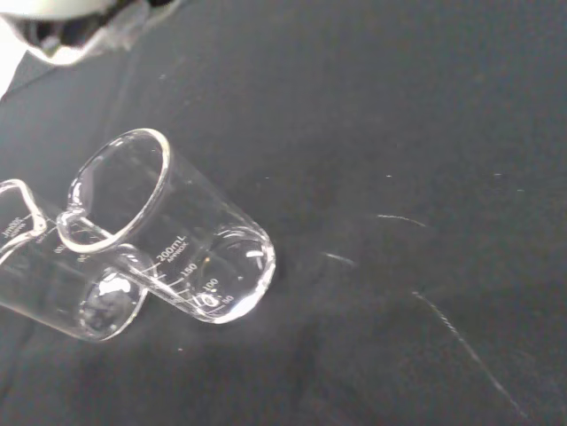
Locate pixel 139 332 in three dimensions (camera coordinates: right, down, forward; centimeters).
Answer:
(-9.0, 7.3, 33.6)

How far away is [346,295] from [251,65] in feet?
0.750

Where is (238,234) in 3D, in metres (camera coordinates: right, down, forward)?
(-0.026, 0.011, 0.294)

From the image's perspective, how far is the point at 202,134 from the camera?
16.21 inches

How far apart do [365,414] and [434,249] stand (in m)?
0.083

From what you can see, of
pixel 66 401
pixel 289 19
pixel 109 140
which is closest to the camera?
pixel 66 401

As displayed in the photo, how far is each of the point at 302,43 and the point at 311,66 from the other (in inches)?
1.16

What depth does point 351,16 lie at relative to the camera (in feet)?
1.289

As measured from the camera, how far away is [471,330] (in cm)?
23.3

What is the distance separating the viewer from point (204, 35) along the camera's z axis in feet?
1.612

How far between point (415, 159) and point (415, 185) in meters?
0.017

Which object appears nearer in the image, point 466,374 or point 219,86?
point 466,374

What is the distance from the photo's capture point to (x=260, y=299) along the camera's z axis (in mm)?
300

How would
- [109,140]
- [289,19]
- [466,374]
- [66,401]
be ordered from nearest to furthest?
[466,374] → [66,401] → [289,19] → [109,140]

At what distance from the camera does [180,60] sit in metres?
0.489

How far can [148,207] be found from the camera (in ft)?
0.771

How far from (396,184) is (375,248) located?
4.0 centimetres

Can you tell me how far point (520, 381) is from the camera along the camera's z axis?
213 millimetres

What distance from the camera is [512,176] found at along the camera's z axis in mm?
261

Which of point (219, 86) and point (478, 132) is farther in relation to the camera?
point (219, 86)

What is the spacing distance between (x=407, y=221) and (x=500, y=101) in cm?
8.1

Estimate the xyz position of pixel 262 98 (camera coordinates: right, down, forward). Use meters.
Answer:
(-0.017, -0.085, 0.396)
